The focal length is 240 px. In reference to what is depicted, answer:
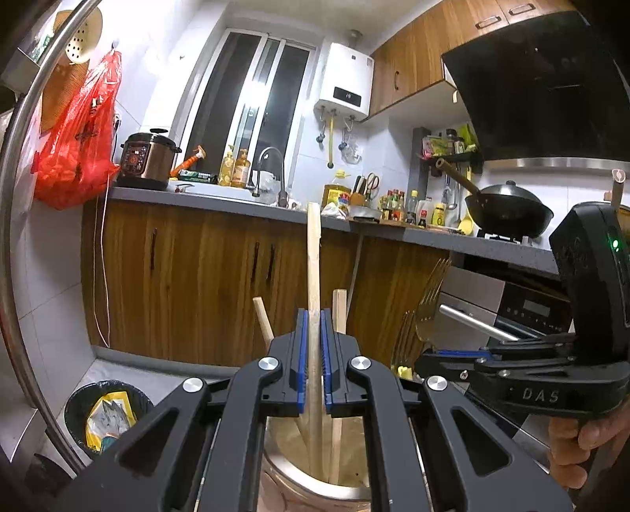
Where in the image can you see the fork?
(431,303)

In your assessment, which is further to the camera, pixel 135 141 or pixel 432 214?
pixel 432 214

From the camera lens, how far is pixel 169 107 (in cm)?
100.9

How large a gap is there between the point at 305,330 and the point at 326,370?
0.026 meters

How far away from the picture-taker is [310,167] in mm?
1479

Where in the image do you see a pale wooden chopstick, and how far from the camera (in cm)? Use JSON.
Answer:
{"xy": [313, 256], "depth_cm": 13.9}

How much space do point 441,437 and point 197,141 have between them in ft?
5.656

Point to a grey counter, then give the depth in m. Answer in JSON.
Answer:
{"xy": [236, 203], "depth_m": 0.833}

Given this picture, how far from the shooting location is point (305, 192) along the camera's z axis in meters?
1.472

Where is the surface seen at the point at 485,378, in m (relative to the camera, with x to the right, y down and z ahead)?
(0.092, 0.064, 0.093)

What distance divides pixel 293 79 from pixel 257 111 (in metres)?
0.411

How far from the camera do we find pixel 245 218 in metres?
0.872

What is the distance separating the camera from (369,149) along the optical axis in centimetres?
150.9

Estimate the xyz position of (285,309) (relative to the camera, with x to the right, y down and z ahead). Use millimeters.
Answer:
(-110, 209, 986)

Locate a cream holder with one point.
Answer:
(315, 465)

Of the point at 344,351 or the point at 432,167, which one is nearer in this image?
the point at 344,351

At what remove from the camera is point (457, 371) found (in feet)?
0.388

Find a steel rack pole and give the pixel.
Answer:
[16, 158]

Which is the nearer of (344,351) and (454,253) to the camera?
(344,351)

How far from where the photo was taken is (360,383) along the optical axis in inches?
2.83

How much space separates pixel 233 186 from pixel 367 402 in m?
1.484

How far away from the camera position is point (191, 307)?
2.813 feet

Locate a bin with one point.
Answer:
(106, 414)
